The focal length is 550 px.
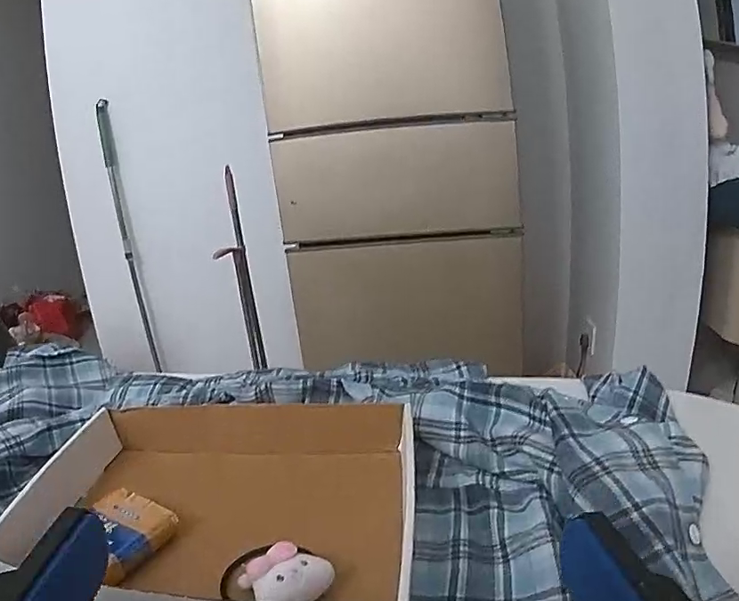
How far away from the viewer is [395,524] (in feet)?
1.022

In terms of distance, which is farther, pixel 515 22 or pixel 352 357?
pixel 515 22

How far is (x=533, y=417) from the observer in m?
0.367

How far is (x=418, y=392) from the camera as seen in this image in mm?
434

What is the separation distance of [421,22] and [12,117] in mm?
2979

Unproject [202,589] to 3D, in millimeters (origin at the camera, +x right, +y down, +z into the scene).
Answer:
(-91, 159, 262)

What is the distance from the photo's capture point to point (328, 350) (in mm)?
1281

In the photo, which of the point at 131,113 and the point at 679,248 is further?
the point at 131,113

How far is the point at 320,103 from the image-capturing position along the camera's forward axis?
3.610 ft

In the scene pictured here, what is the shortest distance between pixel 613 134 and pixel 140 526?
125.7 centimetres

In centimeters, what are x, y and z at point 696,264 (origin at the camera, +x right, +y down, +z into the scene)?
(81.4, -10.7, 118.8)

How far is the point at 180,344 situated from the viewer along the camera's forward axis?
1.886 m

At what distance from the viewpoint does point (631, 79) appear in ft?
3.534

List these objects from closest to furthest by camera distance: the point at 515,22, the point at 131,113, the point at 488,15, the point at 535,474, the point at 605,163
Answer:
the point at 535,474 < the point at 488,15 < the point at 605,163 < the point at 515,22 < the point at 131,113

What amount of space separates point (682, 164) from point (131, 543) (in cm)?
130.8

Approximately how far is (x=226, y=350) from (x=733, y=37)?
210.1cm

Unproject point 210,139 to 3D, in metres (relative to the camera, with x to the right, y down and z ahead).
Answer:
(-0.494, -0.520, 1.638)

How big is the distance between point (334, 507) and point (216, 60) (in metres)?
1.579

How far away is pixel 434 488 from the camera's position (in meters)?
0.345

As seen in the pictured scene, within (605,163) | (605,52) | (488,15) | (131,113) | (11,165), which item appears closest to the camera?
(488,15)

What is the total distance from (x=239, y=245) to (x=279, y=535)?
3.851 feet

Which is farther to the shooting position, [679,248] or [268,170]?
[268,170]

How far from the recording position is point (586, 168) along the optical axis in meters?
1.413
